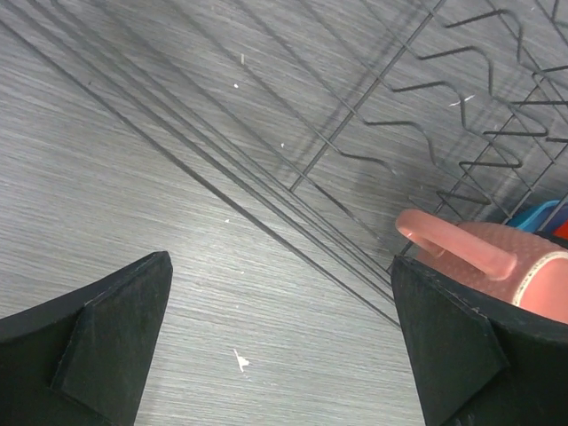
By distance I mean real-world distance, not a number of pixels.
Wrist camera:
<question>Point <330, 143> from point <556, 275>, distance? Round it.</question>
<answer>Approximately 7 inches.</answer>
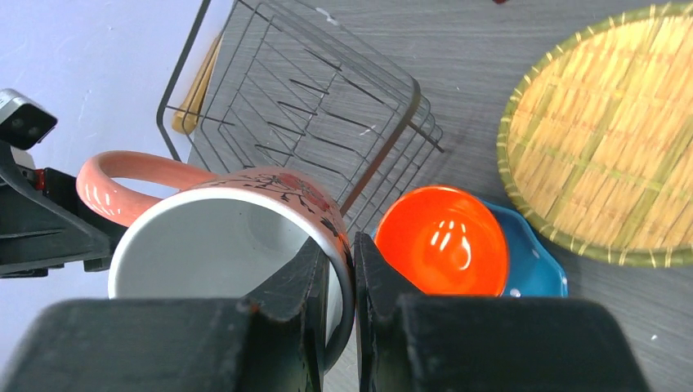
<question>Point <271, 88> from point <534, 287>, distance? Round it.</question>
<answer>Approximately 18 inches.</answer>
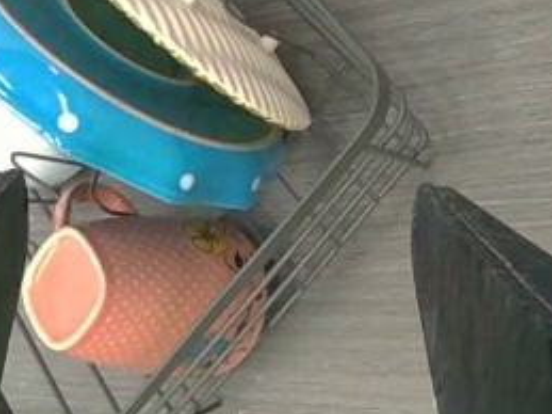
<question>Point <69, 201> from point <173, 246>, distance? Round it.</question>
<answer>Approximately 3 inches.</answer>
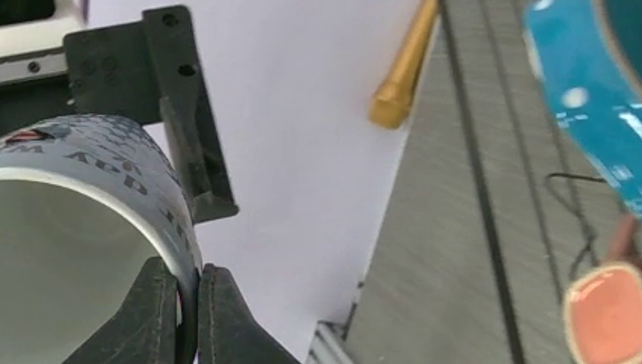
<question>Point <271, 2> from point <83, 185>, distance? Round it.</question>
<answer>Approximately 27 inches.</answer>
